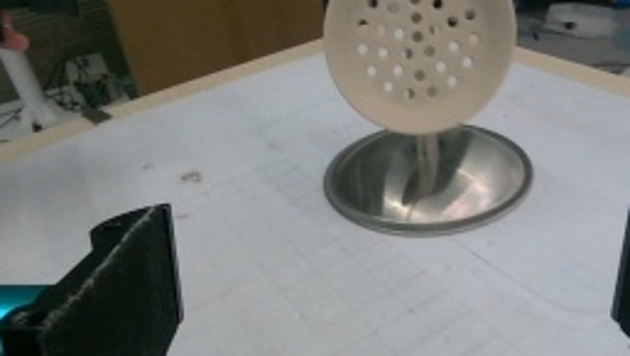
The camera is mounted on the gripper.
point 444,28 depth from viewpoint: 12.5 inches.
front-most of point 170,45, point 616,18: Point 170,45.
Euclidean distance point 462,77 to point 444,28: 1.2 inches.
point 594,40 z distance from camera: 88.1 inches.
